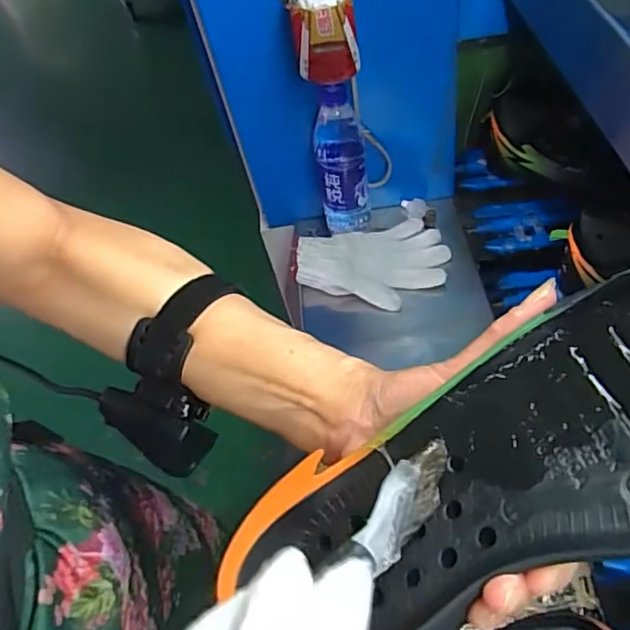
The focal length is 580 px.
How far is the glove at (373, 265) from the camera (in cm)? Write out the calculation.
Edge pixels: (296, 281), (450, 253)
Real span ~ 20.4 cm
Span in pixels = sqrt((450 - 296)**2 + (281 - 253)**2) = 157 px
Depth = focal length * real span / span in pixels = 580 * 20.4 / 157 = 75.4 cm
